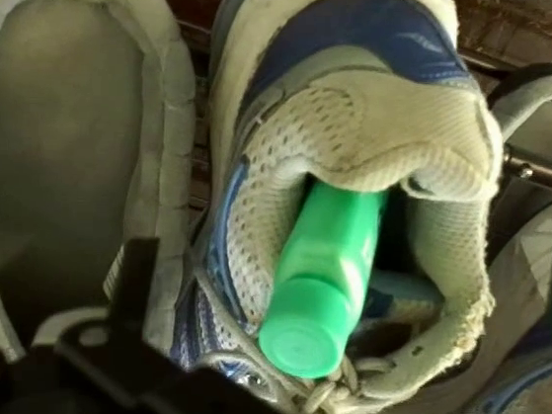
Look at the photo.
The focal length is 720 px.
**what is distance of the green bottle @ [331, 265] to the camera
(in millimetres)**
196mm

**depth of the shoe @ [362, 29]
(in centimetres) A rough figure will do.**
20cm

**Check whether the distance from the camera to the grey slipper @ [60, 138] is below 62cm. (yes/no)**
Yes

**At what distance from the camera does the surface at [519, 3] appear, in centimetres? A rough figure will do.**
63cm

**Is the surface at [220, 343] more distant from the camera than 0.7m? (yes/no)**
No

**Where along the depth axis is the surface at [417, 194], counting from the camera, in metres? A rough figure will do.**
0.20m

